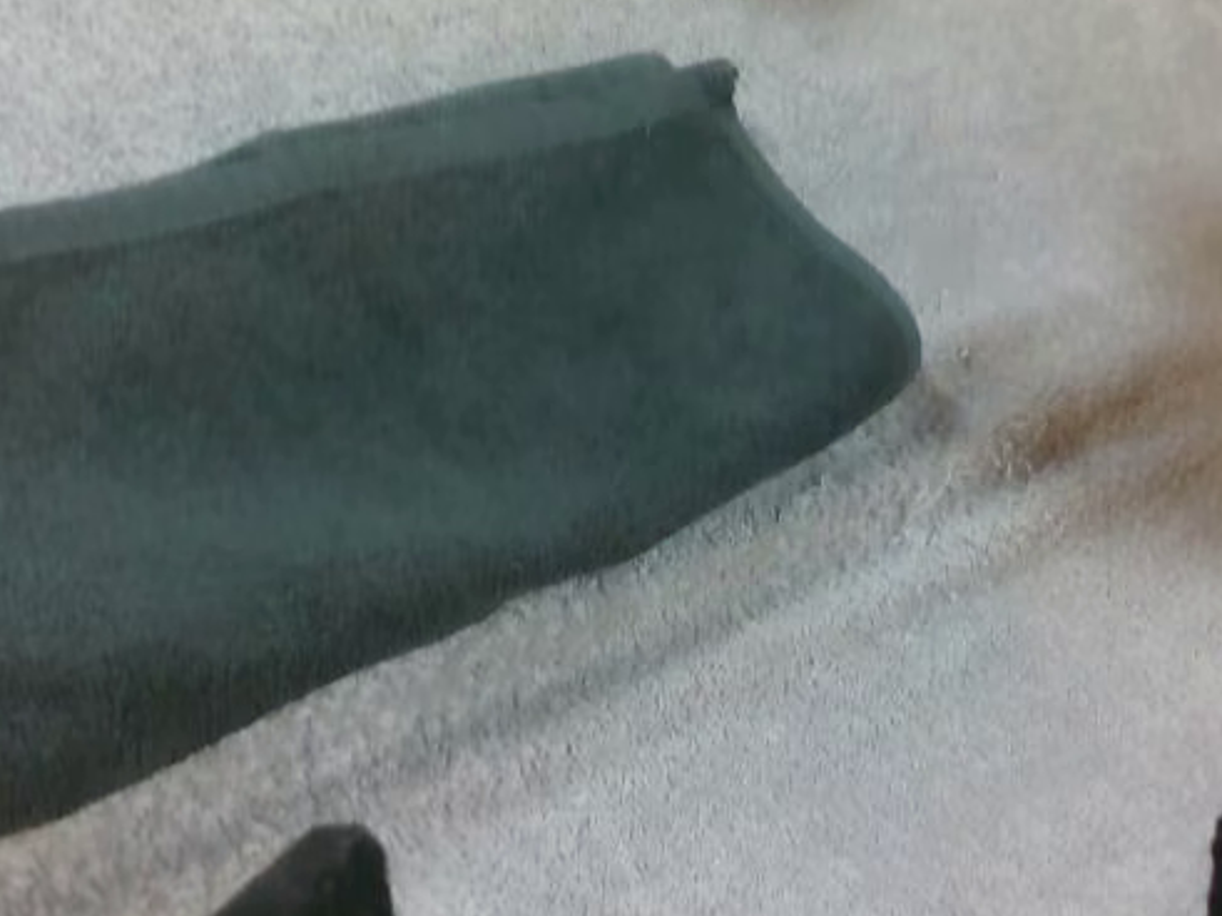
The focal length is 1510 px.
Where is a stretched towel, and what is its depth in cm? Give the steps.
Location: (265, 411)
Edge pixels: (220, 158), (437, 636)
Size in pixels = √((437 − 220)² + (636 − 158)²) = 525 px
True size ≈ 13.4 cm
Depth = focal length × true size ÷ size in pixels = 1510 × 13.4 ÷ 525 = 38.5 cm
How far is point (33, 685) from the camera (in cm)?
32.5
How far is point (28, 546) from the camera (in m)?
0.334
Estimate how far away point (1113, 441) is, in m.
0.528
